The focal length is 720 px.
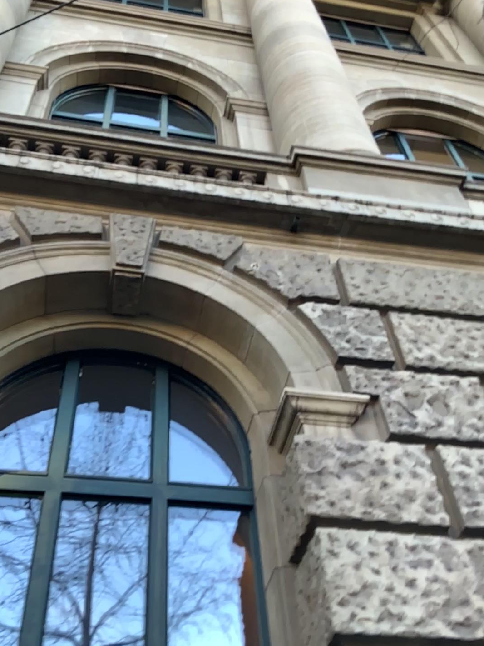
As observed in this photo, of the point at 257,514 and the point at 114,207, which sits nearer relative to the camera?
the point at 257,514

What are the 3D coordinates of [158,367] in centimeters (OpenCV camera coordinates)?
(-52, 28, 446)

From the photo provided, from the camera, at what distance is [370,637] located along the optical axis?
8.62 feet

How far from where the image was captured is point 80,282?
420 cm

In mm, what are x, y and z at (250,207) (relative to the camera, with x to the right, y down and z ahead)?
(58, -761, 4761)

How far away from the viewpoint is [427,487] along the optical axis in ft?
10.7

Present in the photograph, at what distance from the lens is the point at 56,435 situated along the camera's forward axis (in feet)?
12.4

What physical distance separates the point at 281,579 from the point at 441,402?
1.24 meters

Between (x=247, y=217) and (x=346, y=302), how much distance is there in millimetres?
956

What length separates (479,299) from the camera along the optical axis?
176 inches

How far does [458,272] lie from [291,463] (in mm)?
1997

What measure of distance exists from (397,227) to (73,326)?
7.36 feet

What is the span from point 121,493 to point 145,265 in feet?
4.40

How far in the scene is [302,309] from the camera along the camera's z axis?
4.12 meters

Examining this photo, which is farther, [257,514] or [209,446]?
[209,446]

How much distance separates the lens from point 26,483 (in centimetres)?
358

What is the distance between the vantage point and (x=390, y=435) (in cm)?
350

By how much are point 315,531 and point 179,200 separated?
246 cm

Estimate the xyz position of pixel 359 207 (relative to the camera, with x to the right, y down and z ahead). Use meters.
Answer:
(0.78, -0.76, 4.78)

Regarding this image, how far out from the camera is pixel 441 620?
2745 millimetres
